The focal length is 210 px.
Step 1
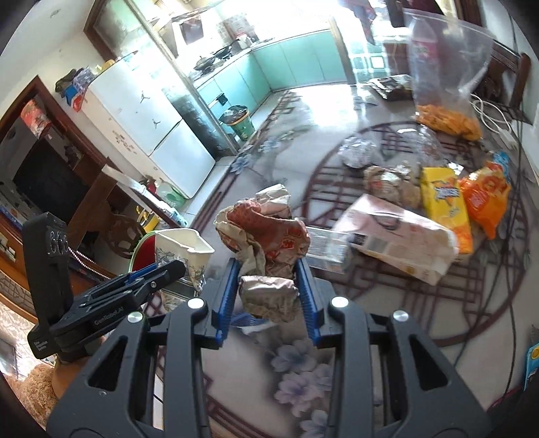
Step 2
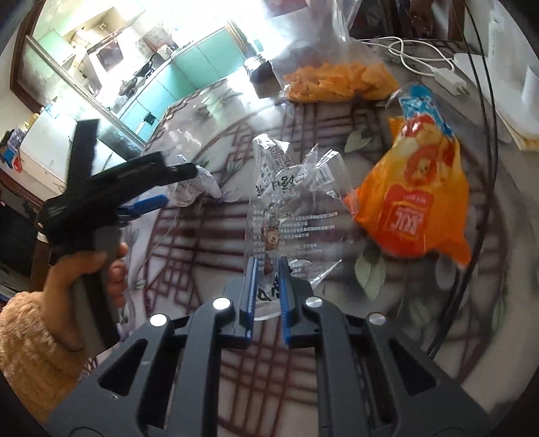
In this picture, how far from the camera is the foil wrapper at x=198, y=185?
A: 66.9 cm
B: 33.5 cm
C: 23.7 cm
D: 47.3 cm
C: 23.7 cm
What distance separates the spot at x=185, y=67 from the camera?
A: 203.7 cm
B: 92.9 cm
A: 203.7 cm
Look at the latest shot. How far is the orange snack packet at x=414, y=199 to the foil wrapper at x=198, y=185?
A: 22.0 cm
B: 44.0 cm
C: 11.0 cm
A: 22.0 cm
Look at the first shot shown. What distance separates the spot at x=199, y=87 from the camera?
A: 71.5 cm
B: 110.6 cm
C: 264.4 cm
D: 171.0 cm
D: 171.0 cm
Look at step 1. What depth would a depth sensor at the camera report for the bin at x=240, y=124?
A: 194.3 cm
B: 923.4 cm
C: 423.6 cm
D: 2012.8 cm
A: 194.3 cm
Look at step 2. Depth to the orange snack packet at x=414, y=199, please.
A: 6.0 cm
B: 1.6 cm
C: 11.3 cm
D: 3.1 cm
C: 11.3 cm
